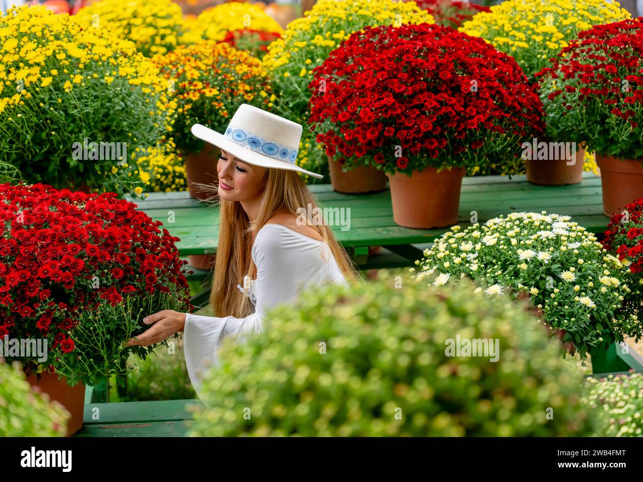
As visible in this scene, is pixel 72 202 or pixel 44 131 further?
pixel 44 131

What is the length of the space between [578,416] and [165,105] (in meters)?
2.93

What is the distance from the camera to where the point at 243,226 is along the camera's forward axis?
2.77m

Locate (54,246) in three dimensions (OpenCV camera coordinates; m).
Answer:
(-0.90, 0.02, 2.36)

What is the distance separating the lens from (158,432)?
268 centimetres

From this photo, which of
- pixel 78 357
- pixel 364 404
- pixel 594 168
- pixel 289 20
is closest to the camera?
pixel 364 404

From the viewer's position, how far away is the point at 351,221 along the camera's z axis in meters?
3.65

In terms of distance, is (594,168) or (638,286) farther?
(594,168)

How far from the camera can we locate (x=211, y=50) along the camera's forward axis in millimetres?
4334

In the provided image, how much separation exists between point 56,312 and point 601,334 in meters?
1.99

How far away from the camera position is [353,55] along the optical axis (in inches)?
139

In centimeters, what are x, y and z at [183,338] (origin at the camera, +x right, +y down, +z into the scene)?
(-48, 34, 246)

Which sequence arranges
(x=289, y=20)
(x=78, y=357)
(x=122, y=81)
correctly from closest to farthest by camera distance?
(x=78, y=357)
(x=122, y=81)
(x=289, y=20)

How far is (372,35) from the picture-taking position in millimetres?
3583

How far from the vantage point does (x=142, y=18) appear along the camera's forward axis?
201 inches

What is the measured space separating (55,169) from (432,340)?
2614 millimetres

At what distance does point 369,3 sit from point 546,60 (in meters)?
1.13

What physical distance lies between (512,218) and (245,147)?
3.85 ft

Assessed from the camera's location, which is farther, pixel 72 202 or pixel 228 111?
pixel 228 111

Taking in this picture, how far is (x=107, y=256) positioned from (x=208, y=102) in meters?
1.92

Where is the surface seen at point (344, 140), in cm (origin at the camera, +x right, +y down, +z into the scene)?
(11, -49, 341)

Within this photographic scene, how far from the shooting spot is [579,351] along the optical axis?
8.66ft

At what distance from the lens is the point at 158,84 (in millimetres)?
3678
